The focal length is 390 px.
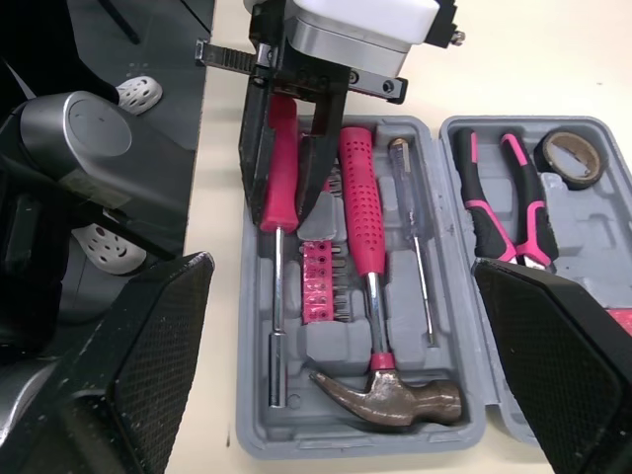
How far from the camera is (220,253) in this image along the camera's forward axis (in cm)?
22.5

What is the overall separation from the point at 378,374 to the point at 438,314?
0.152 feet

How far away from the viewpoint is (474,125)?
26.1cm

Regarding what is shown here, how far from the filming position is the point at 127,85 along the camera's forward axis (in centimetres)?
110.4

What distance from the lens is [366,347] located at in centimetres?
19.7

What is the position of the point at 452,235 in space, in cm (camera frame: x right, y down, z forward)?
(7.9, -0.2, 22.3)

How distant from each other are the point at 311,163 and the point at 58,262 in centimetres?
22.1

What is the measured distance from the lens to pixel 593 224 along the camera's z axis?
248 mm

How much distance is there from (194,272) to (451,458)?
0.560ft

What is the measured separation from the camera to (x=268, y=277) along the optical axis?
20.9 centimetres

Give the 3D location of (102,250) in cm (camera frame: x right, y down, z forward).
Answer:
(-49.8, 2.6, 89.1)

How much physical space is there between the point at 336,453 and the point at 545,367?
12.9 cm

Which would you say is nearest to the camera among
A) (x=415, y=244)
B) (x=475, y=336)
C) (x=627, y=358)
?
(x=627, y=358)

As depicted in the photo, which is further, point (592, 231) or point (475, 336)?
point (592, 231)

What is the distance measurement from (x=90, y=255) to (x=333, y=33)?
37.51 inches

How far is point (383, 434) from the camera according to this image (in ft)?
0.589

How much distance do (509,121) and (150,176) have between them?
0.310 metres

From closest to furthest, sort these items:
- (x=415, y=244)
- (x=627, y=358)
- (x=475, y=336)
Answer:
(x=627, y=358) → (x=475, y=336) → (x=415, y=244)

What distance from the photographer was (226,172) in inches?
9.91

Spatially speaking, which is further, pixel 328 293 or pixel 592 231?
pixel 592 231

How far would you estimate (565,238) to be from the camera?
0.233m

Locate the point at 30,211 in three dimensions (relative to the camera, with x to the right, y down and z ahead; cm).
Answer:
(-19.3, -1.9, 25.8)
